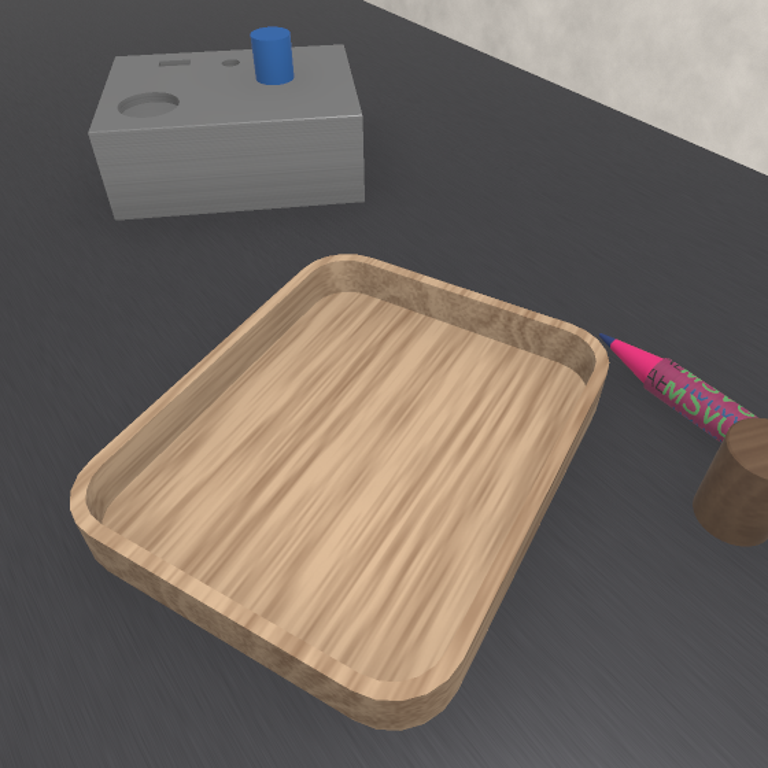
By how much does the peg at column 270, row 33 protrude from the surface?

2.3 cm

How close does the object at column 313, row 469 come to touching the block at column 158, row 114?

7.9 cm

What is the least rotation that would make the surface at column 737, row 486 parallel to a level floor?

90 deg

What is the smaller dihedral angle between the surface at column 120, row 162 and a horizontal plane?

90 deg

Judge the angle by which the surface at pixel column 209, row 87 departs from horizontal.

0 deg

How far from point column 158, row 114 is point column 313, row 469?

22.7 cm

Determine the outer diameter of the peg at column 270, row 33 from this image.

2.1 cm

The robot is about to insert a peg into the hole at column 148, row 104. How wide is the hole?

3.1 cm

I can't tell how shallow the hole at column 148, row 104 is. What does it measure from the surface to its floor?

0.5 cm

